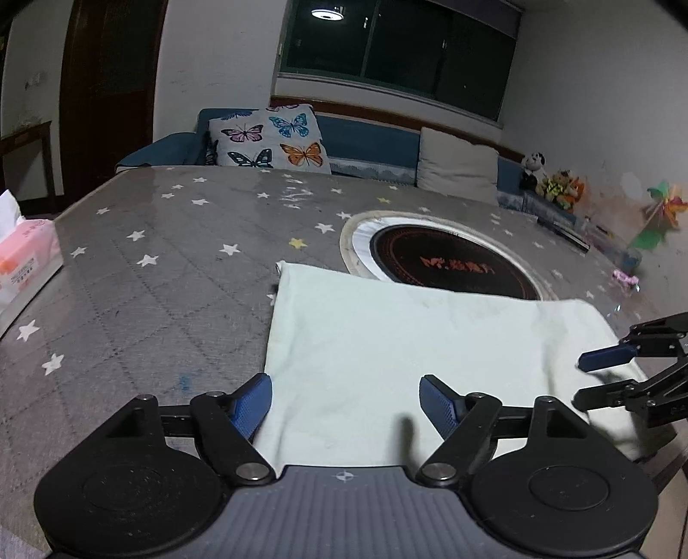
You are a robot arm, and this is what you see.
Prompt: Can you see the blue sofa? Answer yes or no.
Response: Yes.

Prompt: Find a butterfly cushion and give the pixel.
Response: 269,140

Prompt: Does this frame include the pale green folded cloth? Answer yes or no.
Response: Yes.

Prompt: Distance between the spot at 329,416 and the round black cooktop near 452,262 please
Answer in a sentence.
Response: The distance from the spot at 329,416 to the round black cooktop near 452,262 is 29.7 cm.

